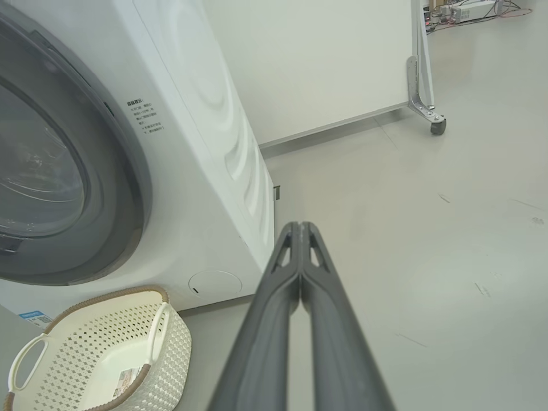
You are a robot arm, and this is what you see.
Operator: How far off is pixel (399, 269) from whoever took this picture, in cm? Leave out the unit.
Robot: 61
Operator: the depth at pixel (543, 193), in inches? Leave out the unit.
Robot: 25
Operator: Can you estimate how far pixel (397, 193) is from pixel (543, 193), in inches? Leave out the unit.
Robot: 14
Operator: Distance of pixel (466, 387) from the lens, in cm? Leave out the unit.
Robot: 39
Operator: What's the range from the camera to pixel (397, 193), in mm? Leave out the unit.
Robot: 808
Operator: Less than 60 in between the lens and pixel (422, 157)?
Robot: Yes.
